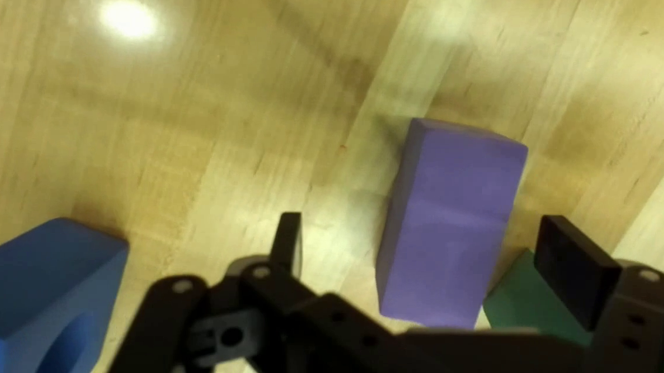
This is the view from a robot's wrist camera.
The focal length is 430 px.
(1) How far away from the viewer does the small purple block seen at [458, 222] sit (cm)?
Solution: ~15.9 cm
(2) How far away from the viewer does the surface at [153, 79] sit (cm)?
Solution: ~18.8 cm
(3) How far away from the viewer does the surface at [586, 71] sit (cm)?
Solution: ~17.8 cm
